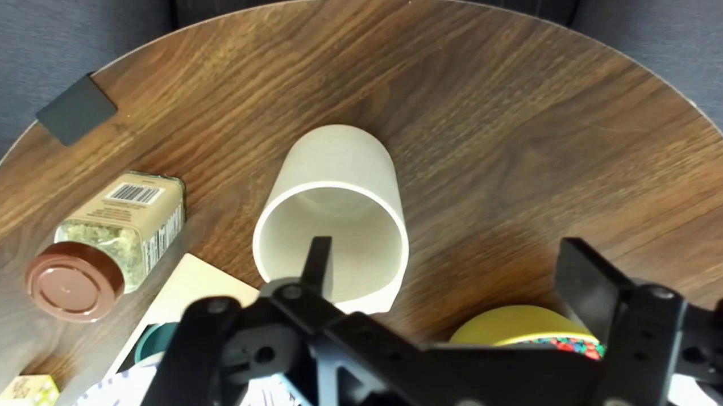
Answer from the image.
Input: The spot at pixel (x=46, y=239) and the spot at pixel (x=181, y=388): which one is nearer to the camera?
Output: spot at pixel (x=181, y=388)
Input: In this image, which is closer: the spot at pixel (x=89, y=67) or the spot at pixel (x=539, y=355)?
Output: spot at pixel (x=539, y=355)
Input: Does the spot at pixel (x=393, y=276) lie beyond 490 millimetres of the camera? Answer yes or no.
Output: No.
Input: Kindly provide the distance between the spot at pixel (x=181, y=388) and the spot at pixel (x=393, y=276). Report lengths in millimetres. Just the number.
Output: 149
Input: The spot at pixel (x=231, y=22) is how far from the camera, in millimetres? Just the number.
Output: 256
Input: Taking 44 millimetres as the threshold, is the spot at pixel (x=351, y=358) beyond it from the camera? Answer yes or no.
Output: Yes.
